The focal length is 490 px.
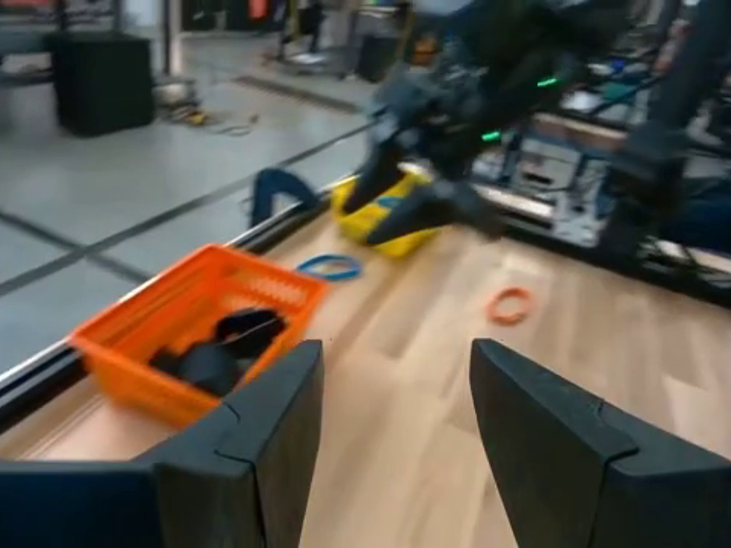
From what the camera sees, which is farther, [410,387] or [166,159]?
[166,159]

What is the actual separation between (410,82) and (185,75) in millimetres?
4895

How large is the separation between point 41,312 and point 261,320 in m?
1.655

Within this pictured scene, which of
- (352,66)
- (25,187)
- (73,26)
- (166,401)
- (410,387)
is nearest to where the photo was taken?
(166,401)

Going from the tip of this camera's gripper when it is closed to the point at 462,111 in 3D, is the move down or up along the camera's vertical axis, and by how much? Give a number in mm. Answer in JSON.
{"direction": "up", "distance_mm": 144}

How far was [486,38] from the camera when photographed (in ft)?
1.151

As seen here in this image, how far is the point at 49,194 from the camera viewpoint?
7.832 feet

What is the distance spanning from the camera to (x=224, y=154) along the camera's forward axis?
326.7 cm

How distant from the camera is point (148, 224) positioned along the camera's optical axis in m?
2.299

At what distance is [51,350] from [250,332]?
134 millimetres

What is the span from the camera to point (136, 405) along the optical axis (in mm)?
311

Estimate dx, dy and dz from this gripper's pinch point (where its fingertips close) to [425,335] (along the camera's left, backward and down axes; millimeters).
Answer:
(-46, -342, 36)

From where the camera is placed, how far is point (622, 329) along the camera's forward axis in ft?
1.702

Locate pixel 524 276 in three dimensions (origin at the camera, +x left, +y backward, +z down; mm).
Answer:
(-189, -588, 3)

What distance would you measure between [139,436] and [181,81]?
4742mm

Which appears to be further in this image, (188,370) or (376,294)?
(376,294)

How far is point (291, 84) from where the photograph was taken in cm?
528.3

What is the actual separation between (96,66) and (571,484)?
359.5 cm

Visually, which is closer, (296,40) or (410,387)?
(410,387)

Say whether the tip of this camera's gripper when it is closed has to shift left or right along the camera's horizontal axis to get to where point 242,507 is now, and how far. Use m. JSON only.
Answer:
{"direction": "left", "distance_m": 0.022}

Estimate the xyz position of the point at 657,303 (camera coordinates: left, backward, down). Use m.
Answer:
(-0.344, -0.584, 0.035)

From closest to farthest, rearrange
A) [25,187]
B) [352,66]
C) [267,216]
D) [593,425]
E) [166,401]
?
[593,425] < [166,401] < [267,216] < [25,187] < [352,66]

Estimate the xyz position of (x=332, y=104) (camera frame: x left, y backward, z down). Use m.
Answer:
(0.332, -4.974, -1.710)

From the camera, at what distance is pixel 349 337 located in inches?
16.91

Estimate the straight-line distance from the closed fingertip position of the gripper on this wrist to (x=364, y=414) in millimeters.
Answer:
259

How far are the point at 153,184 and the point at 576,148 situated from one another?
214.3 centimetres

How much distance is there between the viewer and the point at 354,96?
5.324 meters
